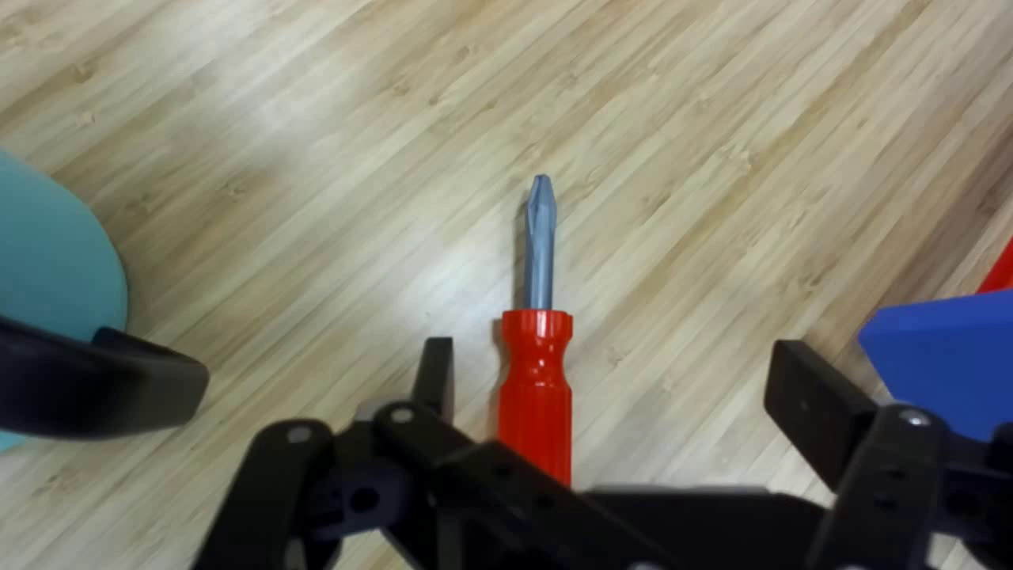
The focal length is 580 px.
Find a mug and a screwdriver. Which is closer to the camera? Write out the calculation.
Mug: at (48, 254), depth ≈ 14.2 cm
Screwdriver: at (537, 373), depth ≈ 19.1 cm
Depths: 14.2 < 19.1
Closer to the camera: mug
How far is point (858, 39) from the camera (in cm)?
26.0
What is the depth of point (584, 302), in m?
0.218
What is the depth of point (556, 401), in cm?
19.1
